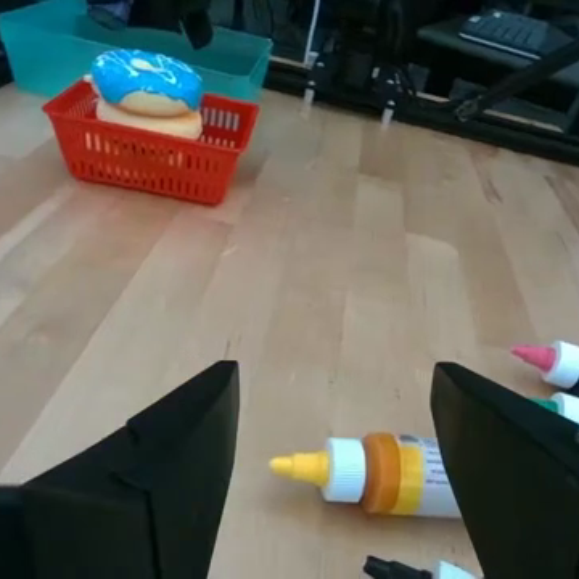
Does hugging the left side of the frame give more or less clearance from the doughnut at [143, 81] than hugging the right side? less
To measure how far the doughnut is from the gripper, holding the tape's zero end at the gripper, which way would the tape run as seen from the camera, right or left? left
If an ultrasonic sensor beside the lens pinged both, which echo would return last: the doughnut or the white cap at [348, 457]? the doughnut
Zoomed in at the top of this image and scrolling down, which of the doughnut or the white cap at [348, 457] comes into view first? the doughnut
